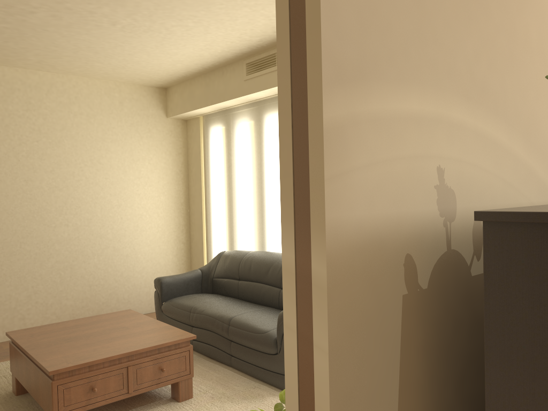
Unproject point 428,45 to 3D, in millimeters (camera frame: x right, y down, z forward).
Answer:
(318, -329, 976)

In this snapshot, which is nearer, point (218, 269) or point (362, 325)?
point (362, 325)

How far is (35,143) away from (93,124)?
2.35ft

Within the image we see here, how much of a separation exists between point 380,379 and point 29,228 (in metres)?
5.35

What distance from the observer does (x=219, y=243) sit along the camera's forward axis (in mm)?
6096

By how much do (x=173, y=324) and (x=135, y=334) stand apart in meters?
1.32

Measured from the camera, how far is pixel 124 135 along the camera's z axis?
239 inches

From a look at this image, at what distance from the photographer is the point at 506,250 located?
80 cm

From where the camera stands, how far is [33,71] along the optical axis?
5.36 meters

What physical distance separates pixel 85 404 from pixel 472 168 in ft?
9.61

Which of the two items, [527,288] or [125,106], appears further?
[125,106]

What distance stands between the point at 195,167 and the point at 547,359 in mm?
6002

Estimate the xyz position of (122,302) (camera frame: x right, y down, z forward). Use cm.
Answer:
(-193, 124, 605)

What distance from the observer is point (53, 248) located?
5.51 metres

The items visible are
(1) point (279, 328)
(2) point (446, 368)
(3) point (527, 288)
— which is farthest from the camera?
(1) point (279, 328)

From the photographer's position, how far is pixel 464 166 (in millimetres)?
1076

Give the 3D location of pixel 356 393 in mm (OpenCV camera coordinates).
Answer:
(144, 328, 829)

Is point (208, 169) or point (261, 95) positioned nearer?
point (261, 95)

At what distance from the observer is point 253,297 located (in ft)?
15.9

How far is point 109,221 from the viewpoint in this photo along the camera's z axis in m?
5.93

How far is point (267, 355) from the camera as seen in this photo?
3809mm

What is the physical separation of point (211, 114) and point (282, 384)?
366 cm

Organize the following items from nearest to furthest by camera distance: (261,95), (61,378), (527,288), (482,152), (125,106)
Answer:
(527,288) < (482,152) < (61,378) < (261,95) < (125,106)
